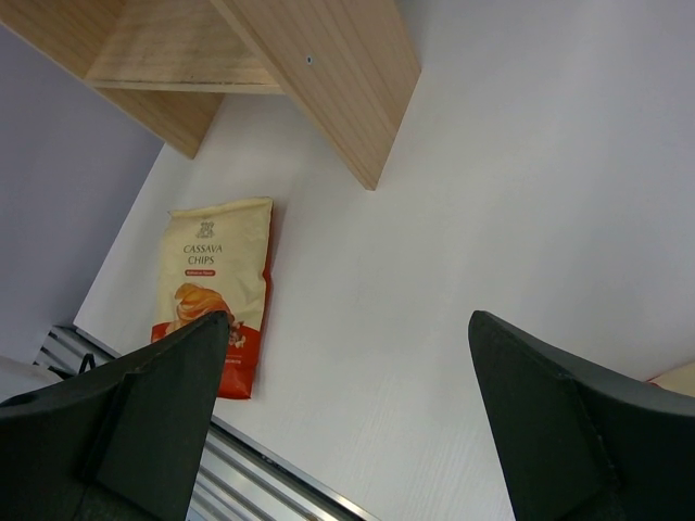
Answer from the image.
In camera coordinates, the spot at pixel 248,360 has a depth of 0.551 m.
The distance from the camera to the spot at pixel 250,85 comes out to 0.431 m.
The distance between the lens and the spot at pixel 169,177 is 0.786 m.
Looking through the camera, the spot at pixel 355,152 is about 0.525 m away.
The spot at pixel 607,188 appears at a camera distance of 0.456 m.
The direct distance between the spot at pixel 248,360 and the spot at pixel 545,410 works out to 0.501 m.
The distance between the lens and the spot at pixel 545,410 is 0.091 m.
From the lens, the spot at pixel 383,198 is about 0.572 m away.
